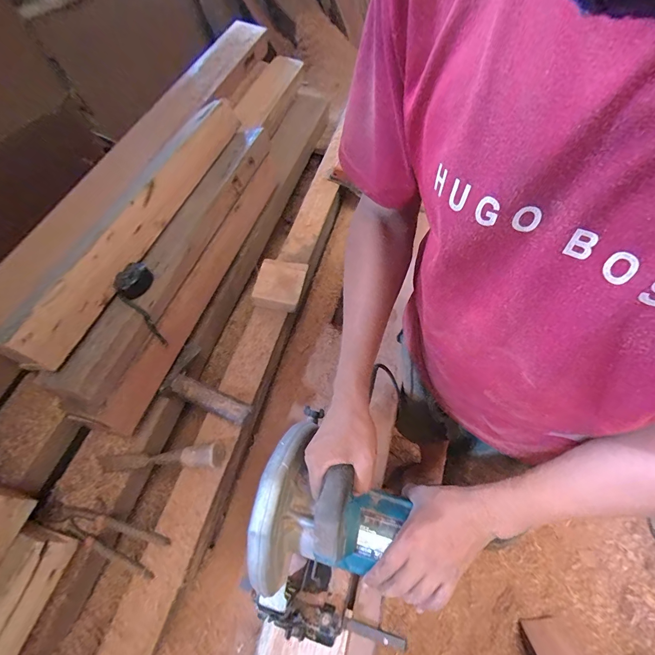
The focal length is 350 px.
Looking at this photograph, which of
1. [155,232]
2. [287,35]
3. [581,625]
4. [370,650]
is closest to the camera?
[370,650]

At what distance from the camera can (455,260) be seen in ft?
0.850

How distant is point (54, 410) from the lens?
2.043 feet

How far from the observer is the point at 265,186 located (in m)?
0.961

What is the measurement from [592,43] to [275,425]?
70.9 cm

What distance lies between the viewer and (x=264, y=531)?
1.288ft

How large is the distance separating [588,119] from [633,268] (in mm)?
73

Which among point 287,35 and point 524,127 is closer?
point 524,127

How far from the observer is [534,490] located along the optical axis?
1.136 ft

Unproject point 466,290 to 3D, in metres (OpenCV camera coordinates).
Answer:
(0.110, -0.029, 0.280)

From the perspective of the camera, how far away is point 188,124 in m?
0.885

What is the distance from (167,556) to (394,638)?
348 mm

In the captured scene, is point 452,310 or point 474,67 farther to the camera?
point 452,310

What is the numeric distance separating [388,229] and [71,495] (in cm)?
68.3

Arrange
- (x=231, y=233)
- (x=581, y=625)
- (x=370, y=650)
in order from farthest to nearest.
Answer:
(x=581, y=625) → (x=231, y=233) → (x=370, y=650)

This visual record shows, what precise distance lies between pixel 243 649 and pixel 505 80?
761 millimetres

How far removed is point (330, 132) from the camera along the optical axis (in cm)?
139.9

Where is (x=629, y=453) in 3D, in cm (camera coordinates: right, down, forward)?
(25.4, 10.6, 29.8)

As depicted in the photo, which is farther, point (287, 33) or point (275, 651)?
point (287, 33)

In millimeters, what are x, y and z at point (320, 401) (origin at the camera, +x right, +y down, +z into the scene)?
(-15, 153, 727)

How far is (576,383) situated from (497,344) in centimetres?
6.1

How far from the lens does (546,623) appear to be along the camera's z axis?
101.3 cm

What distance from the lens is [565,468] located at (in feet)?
1.096
